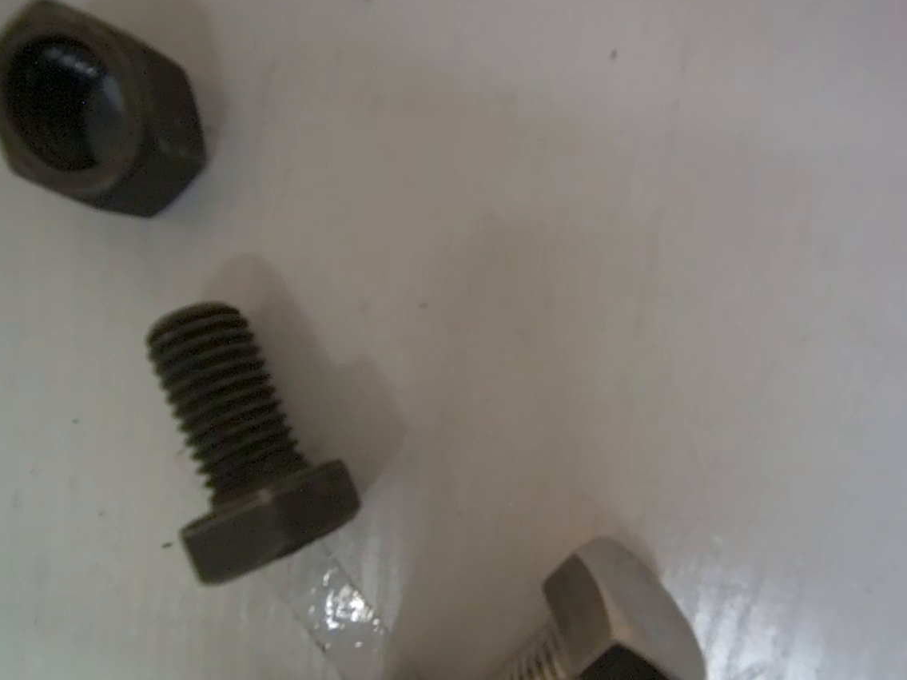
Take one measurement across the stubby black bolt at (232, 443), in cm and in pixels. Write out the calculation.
Actual size: about 3.4 cm
Edge pixels: (169, 315), (288, 554)
Apparent size = sqrt((288 - 169)^2 + (554 - 315)^2) = 267 px
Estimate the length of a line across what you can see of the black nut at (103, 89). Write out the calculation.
Actual size: about 2.1 cm
Edge pixels: (54, 191), (130, 35)
Apparent size = sqrt((130 - 54)^2 + (191 - 35)^2) = 174 px
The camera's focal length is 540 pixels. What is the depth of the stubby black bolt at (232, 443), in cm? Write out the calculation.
Depth = focal length * actual size / apparent size = 540 * 3.4 / 267 = 6.9 cm
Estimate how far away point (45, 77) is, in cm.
6.9
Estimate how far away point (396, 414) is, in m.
0.086
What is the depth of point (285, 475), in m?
0.072
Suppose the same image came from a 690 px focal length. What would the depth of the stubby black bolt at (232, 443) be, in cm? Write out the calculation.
Depth = focal length * actual size / apparent size = 690 * 3.4 / 267 = 8.8 cm
